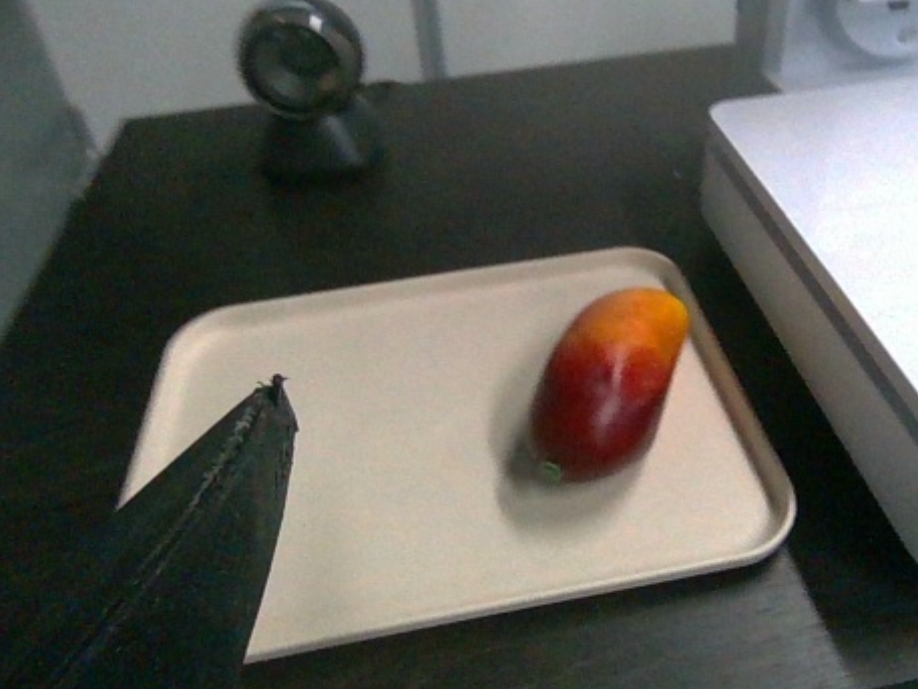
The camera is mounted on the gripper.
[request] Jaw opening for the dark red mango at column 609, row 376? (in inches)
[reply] 2 in
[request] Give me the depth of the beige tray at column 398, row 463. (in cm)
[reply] Maybe 39 cm.
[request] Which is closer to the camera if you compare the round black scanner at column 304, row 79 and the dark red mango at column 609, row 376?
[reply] The dark red mango is nearer the lens.
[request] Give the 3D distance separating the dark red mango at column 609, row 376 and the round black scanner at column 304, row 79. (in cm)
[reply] Somewhere around 35 cm.
